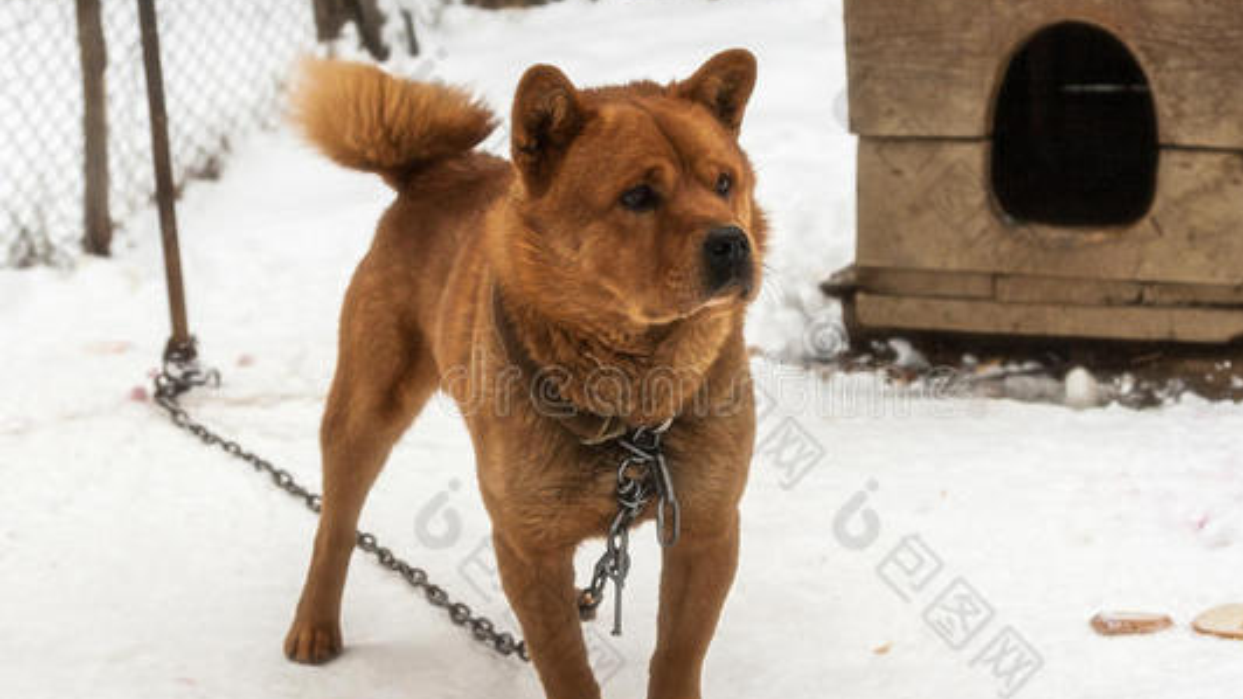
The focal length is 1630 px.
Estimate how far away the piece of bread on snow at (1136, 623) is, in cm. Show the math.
Edges: (1088, 625), (1173, 621)
Real span ≈ 18.7 cm
Span in pixels = √((1173 − 1088)² + (625 − 621)²) = 85 px
Depth = focal length × real span ÷ span in pixels = 1630 × 18.7 ÷ 85 = 358.6 cm
